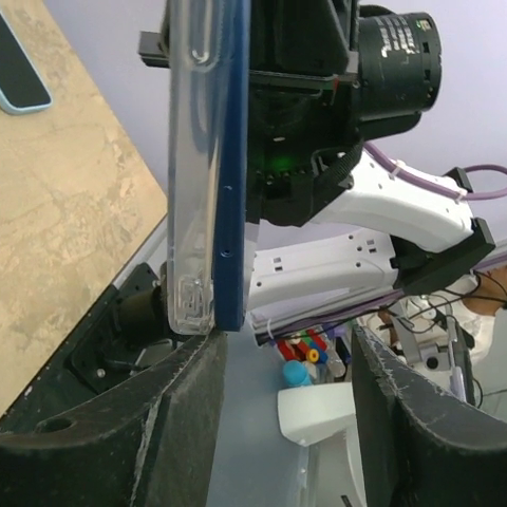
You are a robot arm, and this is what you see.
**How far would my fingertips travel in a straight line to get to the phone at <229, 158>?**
about 7 centimetres

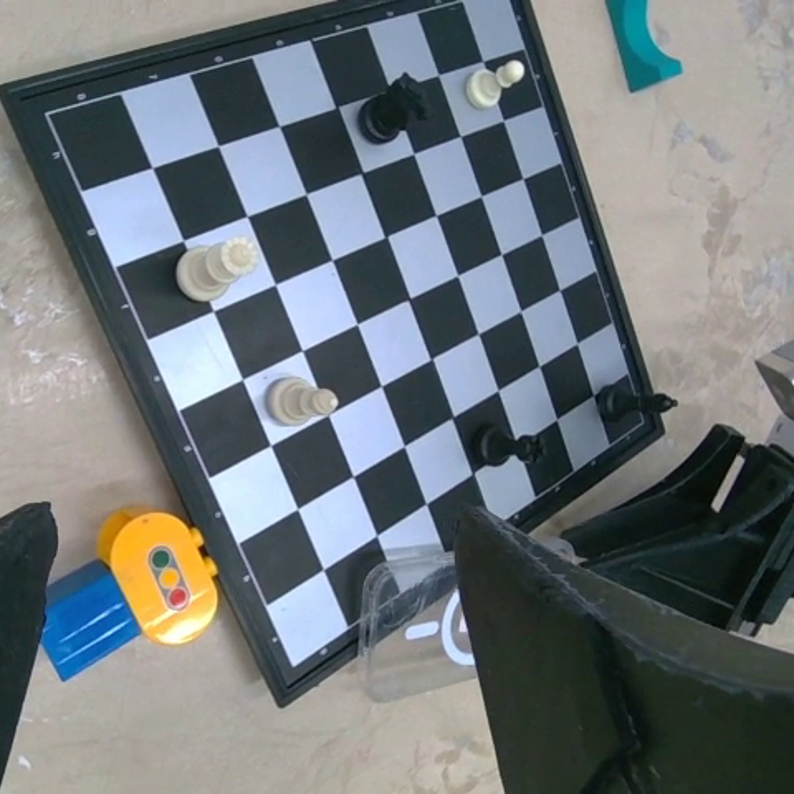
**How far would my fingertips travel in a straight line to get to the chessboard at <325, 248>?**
about 24 centimetres

